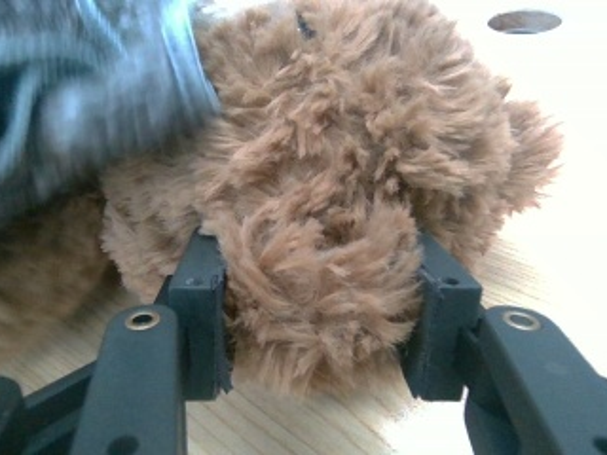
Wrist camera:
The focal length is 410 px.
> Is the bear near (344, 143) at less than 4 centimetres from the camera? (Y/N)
N
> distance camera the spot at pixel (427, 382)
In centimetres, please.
Maybe 8.1 centimetres.
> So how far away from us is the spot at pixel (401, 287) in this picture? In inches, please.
The spot at pixel (401, 287) sits about 3.2 inches away.
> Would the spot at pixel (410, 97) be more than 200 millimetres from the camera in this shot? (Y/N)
N
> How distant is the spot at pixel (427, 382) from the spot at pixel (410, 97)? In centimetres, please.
Roughly 5.7 centimetres.
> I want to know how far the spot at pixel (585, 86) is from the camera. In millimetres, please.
About 256 millimetres.
